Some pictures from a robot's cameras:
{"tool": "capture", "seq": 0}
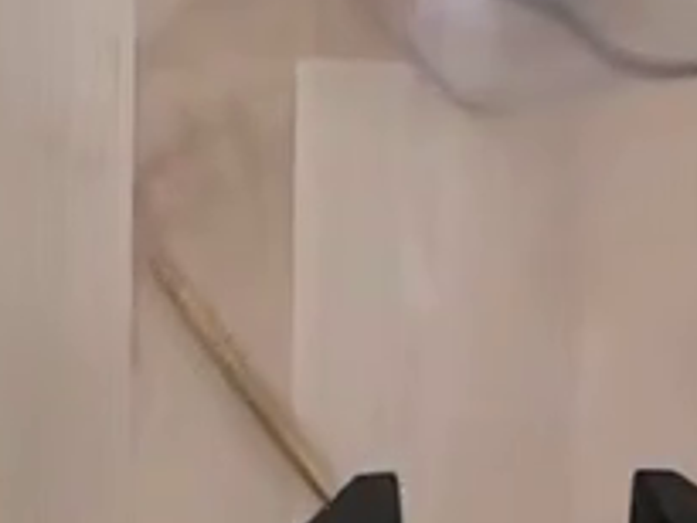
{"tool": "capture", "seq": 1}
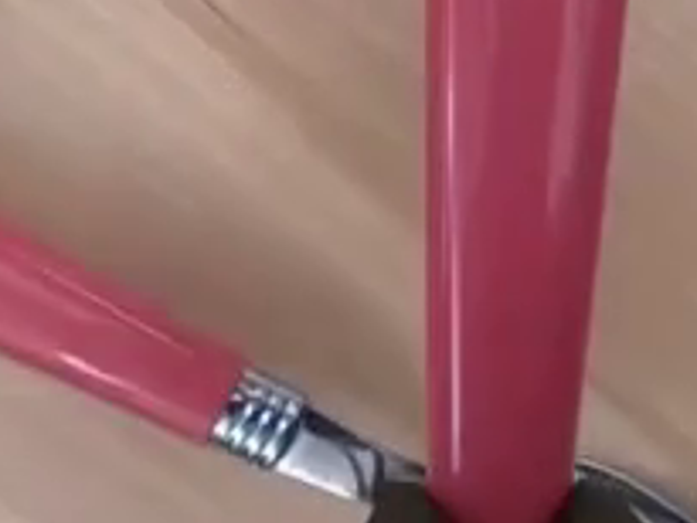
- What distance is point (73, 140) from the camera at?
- 5.8 inches
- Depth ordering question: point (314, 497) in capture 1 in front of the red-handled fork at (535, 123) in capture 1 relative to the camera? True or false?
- false
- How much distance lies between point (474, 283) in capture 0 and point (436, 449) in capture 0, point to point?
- 2.1 inches
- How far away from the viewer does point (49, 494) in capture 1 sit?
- 6.3 inches
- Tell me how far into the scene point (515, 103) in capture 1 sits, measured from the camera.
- 3.4 inches
